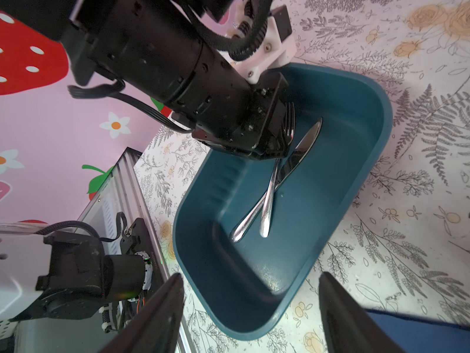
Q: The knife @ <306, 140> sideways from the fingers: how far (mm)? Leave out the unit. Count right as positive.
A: 72
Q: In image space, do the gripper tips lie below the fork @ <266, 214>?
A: yes
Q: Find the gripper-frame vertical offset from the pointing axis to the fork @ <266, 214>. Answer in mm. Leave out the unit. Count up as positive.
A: -66
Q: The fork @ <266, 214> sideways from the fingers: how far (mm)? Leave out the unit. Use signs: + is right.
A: 22
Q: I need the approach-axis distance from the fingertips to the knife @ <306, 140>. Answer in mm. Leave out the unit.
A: 174
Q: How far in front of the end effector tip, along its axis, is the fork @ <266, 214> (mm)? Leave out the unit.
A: 135
